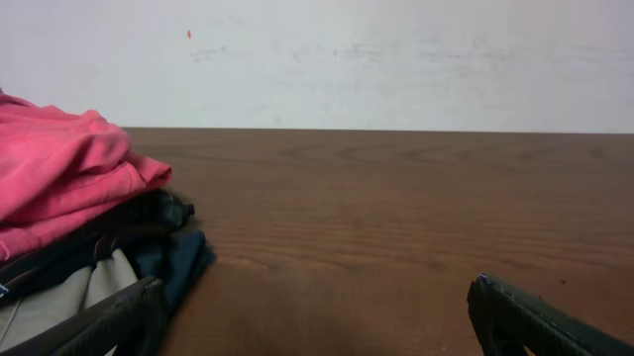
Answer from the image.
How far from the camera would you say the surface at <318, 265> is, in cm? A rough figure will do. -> 32 cm.
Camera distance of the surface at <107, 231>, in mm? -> Depth: 246 mm.
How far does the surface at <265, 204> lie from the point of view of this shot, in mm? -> Approximately 407 mm.
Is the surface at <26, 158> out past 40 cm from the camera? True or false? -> False.
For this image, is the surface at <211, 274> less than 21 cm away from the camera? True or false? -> False.
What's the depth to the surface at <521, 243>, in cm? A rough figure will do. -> Somewhere near 35 cm.
